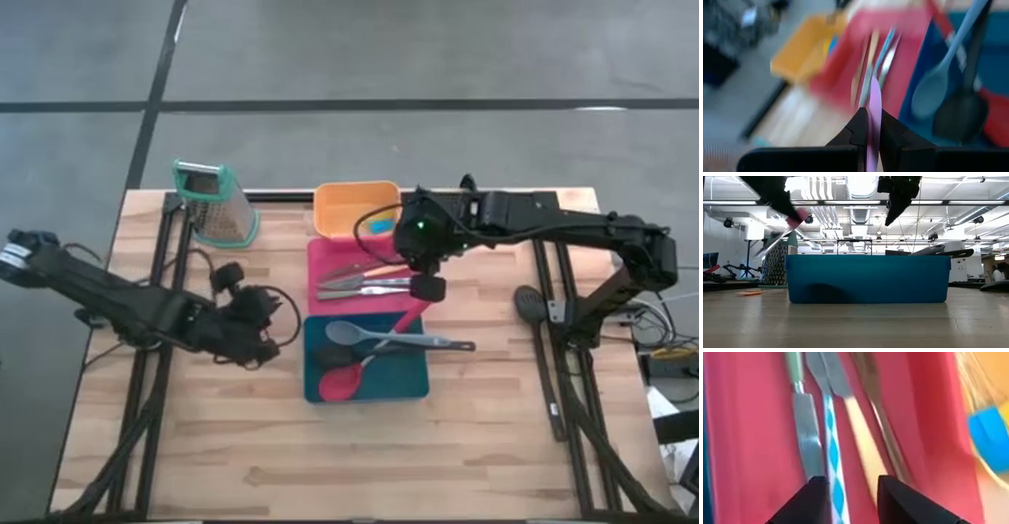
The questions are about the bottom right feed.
Is the gap between the camera and the glossy pink tray at pixel (730, 403) smaller than 100 millimetres? (Y/N) N
Depth reading at point (948, 365)? A rough figure will do. Spell it out. Two hundred eighty-six millimetres
Let me know the depth of point (864, 417). A rough figure will do. Spell it out. Three hundred eighteen millimetres
Distance of point (992, 380) from the lens? A rough figure will do. Spell it out. Three hundred fifty-five millimetres
